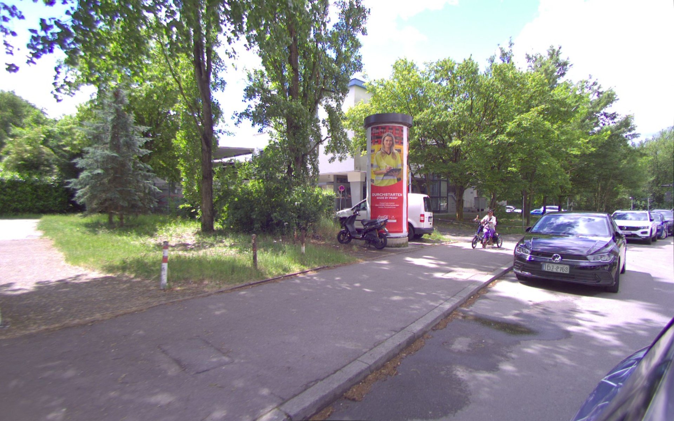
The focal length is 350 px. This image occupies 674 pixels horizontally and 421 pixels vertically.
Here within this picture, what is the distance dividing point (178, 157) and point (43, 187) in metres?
17.5

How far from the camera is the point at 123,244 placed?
9.13m

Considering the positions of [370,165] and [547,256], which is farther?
[370,165]

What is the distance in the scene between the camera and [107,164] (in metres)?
13.6

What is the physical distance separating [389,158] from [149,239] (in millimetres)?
7841

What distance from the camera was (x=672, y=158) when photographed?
6133 cm

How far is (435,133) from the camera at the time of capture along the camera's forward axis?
70.1ft

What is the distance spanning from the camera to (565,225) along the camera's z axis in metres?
8.34

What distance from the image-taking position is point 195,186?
557 inches

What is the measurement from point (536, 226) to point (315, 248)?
16.8ft

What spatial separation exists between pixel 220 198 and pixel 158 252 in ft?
19.5

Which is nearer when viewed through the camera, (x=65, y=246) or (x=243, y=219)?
(x=65, y=246)

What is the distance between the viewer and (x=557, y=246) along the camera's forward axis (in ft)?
21.5

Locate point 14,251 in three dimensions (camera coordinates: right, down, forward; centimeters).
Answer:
(-793, 108, 868)

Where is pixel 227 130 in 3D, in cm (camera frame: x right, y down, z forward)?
(-419, -292, 1393)

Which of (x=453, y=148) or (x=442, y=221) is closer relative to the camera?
(x=453, y=148)

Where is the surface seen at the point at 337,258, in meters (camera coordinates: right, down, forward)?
(0.10, 1.14, 7.94)

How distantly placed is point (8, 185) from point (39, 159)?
2.44 meters

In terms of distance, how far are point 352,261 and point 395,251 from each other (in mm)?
2176

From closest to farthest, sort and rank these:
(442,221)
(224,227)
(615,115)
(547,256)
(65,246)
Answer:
(547,256), (65,246), (224,227), (442,221), (615,115)

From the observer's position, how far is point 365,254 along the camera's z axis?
9.19 metres

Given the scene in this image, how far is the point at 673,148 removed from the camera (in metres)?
63.4

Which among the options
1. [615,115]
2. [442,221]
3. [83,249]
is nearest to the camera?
[83,249]
